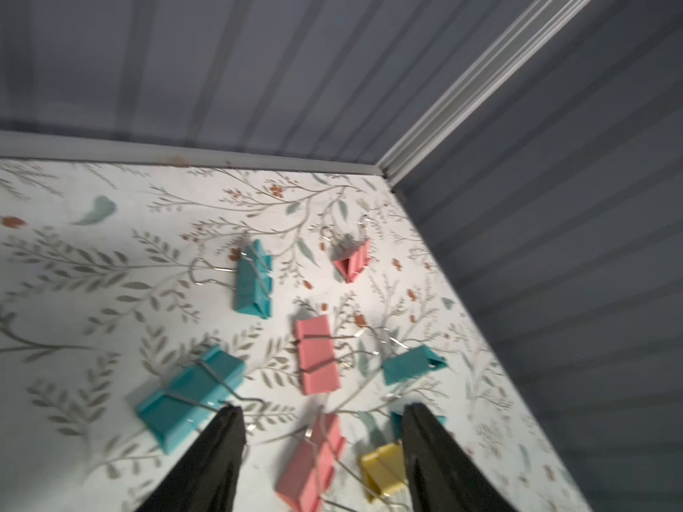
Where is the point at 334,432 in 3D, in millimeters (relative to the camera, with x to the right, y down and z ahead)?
(-6, 107, 188)

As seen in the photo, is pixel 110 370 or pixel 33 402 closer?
pixel 33 402

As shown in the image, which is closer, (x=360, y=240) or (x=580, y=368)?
(x=360, y=240)

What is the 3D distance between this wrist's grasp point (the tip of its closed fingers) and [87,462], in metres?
0.111

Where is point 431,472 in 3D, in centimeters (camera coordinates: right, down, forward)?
(2.2, 5.1, 7.5)

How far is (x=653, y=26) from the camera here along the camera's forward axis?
0.351 m

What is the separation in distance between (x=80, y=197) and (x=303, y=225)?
173mm

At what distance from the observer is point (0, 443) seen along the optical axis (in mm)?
103

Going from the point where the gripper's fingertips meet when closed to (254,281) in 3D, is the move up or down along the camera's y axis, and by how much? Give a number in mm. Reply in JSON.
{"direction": "up", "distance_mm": 33}

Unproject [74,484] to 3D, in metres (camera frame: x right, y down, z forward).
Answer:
(-0.112, 0.090, 0.111)

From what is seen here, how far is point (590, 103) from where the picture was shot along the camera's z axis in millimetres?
390

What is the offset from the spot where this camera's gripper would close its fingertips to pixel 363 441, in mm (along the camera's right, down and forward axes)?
(23, 78, 120)

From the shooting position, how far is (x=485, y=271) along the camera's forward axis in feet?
1.618

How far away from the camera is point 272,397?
18.5 centimetres

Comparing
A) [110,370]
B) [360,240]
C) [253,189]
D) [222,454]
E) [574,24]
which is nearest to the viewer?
[222,454]

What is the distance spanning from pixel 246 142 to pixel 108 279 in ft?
0.665

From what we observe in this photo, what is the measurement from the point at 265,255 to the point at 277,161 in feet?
0.484

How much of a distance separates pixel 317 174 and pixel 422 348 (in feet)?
0.720

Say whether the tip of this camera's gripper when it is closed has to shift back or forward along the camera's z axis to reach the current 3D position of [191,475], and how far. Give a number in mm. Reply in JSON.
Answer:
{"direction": "back", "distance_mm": 33}

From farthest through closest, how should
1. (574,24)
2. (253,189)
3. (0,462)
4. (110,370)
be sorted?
1. (574,24)
2. (253,189)
3. (110,370)
4. (0,462)

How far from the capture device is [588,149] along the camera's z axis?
15.66 inches

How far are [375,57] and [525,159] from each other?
0.891 feet

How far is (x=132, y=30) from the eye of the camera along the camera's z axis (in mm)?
170

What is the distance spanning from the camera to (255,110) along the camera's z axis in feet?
0.911

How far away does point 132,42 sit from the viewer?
17.4 cm

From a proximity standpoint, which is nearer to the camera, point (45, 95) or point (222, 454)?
point (222, 454)

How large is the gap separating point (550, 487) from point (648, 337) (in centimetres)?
21.6
